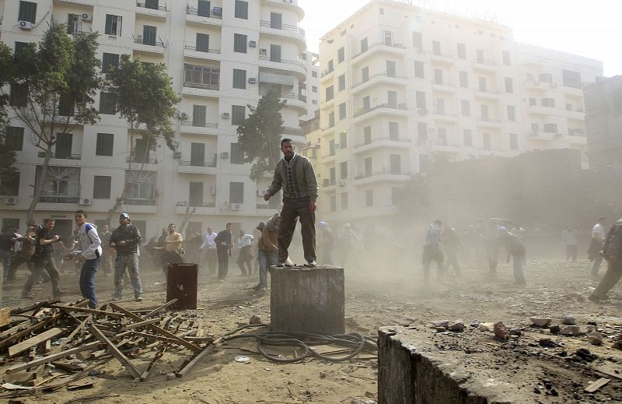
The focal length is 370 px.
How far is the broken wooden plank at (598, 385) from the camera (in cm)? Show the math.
Edges: (585, 392), (607, 378)
Actual size ≈ 11.0 cm
Size in the image = √((607 − 585)² + (392 − 378)²) = 26 px
Depth = focal length × actual size / size in the image = 370 × 11.0 / 26 = 156.5 cm
